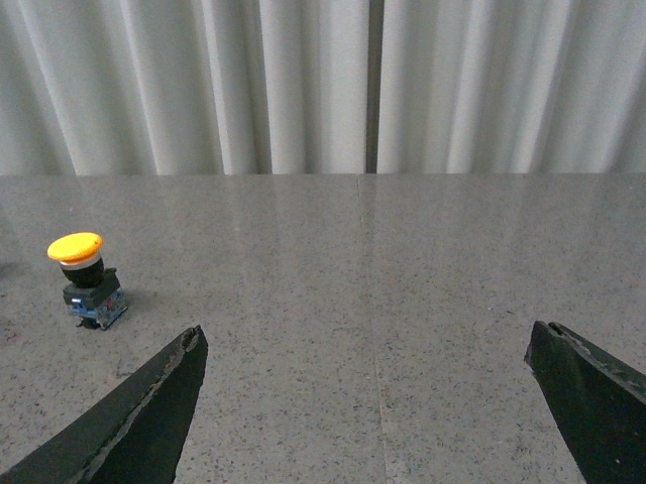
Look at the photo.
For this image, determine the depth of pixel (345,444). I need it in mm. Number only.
249

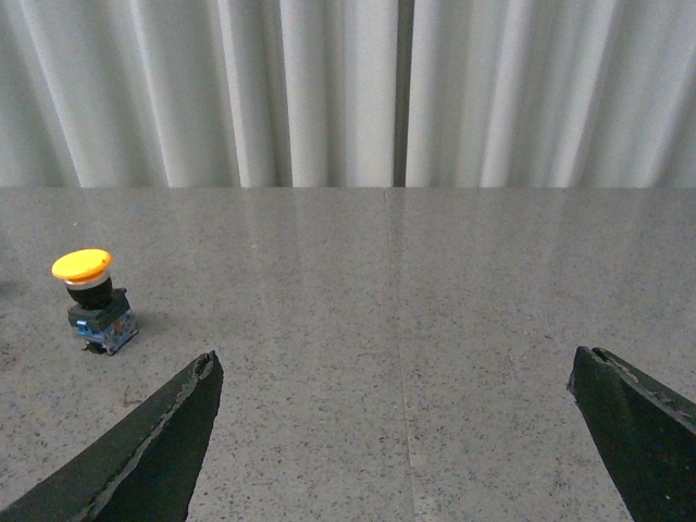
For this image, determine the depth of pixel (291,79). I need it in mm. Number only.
622

